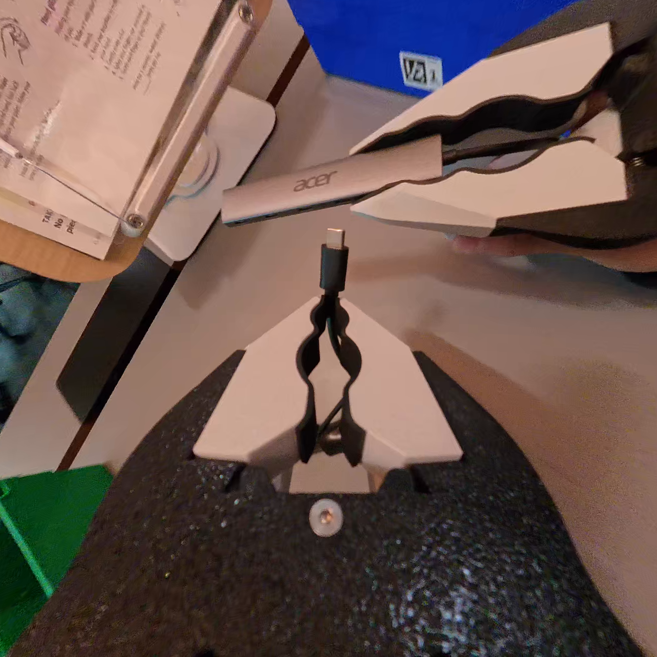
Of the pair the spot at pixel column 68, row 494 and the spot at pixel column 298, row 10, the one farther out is the spot at pixel column 68, row 494.
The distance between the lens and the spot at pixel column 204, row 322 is three hundred twenty-eight millimetres.
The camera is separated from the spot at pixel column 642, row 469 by one hundred seventy-six millimetres.
